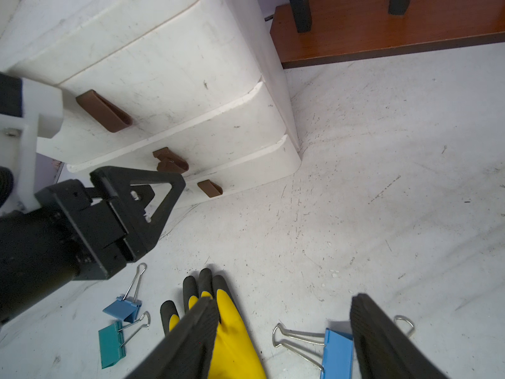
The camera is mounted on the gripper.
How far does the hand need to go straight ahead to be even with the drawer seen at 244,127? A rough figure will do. Approx. 7 inches.
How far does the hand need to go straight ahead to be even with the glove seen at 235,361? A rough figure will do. Approx. 3 inches.
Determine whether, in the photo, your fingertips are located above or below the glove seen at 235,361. In the photo, the fingertips are above the glove seen at 235,361.
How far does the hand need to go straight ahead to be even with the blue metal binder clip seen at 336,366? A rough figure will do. Approx. 2 inches.
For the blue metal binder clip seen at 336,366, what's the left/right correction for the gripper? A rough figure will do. 2 inches right, more or less.
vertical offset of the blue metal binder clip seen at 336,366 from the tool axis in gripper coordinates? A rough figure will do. It's 7 inches down in the gripper's frame.
